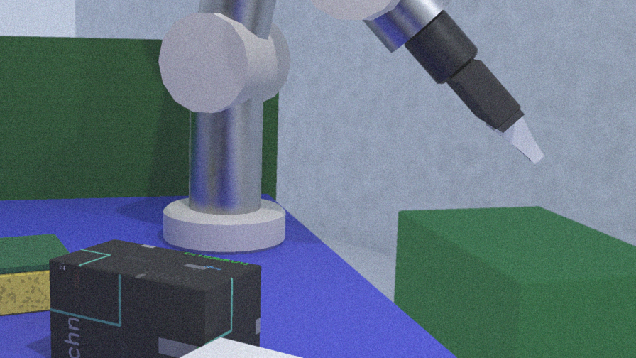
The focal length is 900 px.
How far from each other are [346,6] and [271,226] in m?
0.255

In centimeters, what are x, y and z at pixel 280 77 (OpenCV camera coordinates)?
(-3.9, -10.5, 93.1)

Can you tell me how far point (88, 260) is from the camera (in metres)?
0.600

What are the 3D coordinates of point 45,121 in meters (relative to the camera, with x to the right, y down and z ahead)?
(-0.332, -0.070, 1.097)

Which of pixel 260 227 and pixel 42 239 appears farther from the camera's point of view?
pixel 260 227

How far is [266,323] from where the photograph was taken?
698mm

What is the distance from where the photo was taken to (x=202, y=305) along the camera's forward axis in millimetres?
547

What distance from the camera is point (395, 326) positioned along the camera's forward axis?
0.702 meters

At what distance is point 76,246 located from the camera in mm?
901

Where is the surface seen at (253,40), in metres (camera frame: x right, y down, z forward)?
(-0.062, -0.133, 0.869)

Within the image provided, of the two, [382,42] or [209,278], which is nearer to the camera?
[209,278]

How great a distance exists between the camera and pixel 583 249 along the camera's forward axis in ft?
6.685

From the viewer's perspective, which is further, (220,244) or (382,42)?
(220,244)

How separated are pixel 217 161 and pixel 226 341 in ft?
1.200

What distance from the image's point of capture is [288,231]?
991 millimetres

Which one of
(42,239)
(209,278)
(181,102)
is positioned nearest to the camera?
(209,278)

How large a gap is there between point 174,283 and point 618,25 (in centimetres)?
252.3

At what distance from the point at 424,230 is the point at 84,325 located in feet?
5.505

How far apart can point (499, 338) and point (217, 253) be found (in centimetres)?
110.8

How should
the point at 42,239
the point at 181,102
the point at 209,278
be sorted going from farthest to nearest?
the point at 181,102 > the point at 42,239 > the point at 209,278

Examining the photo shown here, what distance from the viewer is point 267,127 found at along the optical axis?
1.177 meters

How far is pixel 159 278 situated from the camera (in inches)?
22.27

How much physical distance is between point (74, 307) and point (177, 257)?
7.5 centimetres
